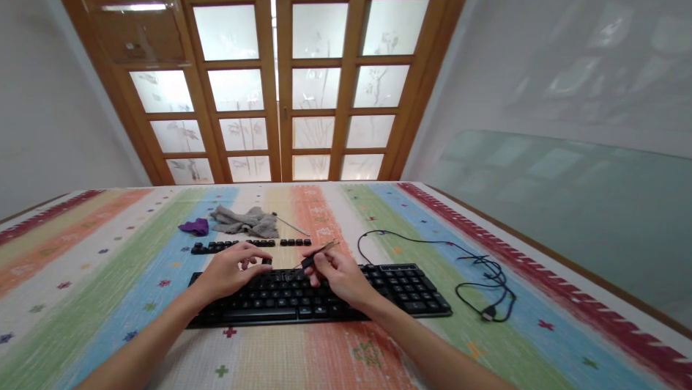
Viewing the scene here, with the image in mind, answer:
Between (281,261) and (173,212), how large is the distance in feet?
1.469

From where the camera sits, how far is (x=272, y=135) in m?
2.110

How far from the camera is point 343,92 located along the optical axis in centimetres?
204.0

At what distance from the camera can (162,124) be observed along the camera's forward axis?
1.751m

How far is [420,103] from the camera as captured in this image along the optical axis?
2.291 meters

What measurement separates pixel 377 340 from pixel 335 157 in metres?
2.191

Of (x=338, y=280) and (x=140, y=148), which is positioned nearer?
(x=338, y=280)

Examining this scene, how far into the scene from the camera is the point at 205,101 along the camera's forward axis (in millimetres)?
1781

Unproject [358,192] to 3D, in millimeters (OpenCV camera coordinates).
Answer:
(41, -8, 900)

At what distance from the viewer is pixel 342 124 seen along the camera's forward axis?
2.177m

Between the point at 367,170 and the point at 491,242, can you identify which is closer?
the point at 491,242

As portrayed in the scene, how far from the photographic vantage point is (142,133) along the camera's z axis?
1690mm

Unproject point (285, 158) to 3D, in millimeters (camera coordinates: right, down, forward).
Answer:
(-600, -485, 2286)

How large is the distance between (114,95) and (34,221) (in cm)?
172.5

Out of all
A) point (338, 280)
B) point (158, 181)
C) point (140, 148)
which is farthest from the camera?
point (158, 181)

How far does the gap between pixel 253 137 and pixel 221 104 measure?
42.0cm

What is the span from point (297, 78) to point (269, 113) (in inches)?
15.77

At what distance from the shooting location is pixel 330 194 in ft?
2.792

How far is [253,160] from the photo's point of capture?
7.184 ft

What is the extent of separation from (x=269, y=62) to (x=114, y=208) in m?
1.808

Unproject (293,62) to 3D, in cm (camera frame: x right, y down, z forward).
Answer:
(-40.1, -129.4, 182.5)

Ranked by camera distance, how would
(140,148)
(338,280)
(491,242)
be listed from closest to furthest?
(338,280) → (491,242) → (140,148)

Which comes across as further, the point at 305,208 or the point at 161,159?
the point at 161,159
